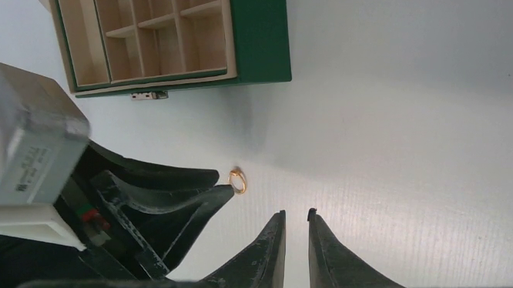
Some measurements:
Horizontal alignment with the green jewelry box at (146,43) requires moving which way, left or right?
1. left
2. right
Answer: 1
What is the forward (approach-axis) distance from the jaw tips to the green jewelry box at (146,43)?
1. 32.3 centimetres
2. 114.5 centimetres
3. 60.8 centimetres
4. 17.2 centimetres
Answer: 4
